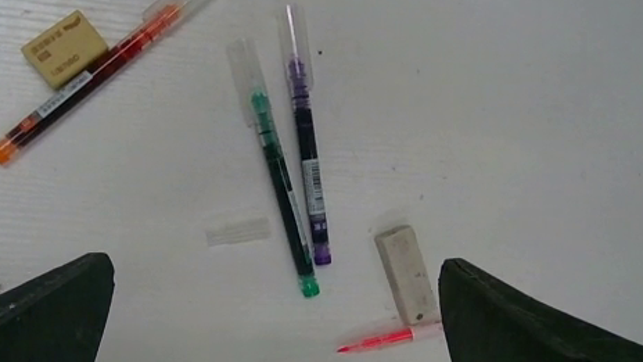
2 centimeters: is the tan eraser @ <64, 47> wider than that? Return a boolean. True
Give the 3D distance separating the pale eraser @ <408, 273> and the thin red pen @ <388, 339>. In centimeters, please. roughly 3.9 centimeters
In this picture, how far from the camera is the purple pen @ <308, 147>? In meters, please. Its depth is about 0.290 meters.
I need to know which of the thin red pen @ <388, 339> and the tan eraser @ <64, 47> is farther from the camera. The farther one is the thin red pen.
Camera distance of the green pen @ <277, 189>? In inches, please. Somewhere near 11.3 inches.
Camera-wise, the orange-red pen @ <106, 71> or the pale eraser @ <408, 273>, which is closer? The orange-red pen is closer to the camera.
